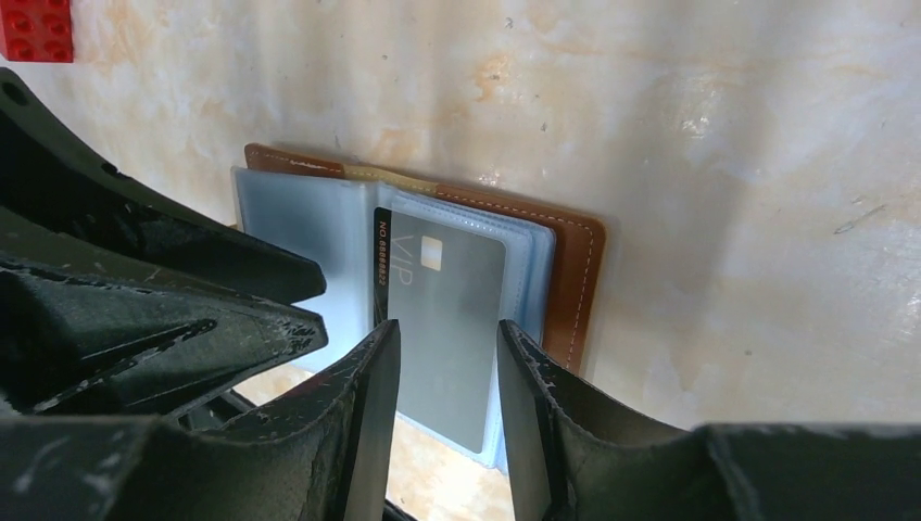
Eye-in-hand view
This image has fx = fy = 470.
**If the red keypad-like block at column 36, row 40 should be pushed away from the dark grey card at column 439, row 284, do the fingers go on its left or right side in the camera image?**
right

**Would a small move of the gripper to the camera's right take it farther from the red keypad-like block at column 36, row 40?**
yes

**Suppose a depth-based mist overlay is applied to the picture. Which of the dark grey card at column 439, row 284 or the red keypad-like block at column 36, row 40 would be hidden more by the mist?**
the red keypad-like block

